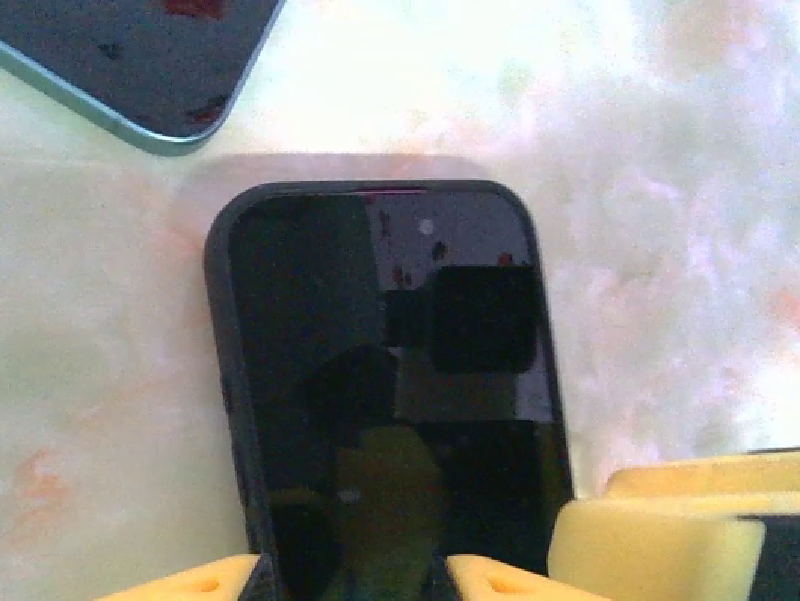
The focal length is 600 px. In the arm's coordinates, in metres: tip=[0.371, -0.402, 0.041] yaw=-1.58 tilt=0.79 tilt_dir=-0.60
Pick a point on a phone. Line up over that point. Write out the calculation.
Phone: pixel (381, 316)
Going straight down, the gripper lands at: (321, 535)
Error right in the picture ≈ 0.010 m
Error up in the picture ≈ 0.040 m
Picture right, in the arm's axes = (cos(yaw), sin(yaw)) = (cos(-1.58), sin(-1.58)) = (-0.009, -1.000)
Picture up, in the arm's axes = (-sin(yaw), cos(yaw)) = (1.000, -0.009)
Move = error right * picture right + error up * picture up = 0.010 * (-0.009, -1.000) + 0.040 * (1.000, -0.009) = (0.040, -0.010) m
Goal = tip + move = (0.371, -0.402) + (0.040, -0.010) = (0.411, -0.412) m
Length of the move = sqrt(0.040^2 + (-0.010)^2) = 0.041 m
Lined up to begin with (within 0.02 m)? 0.041 >= 0.02, so no
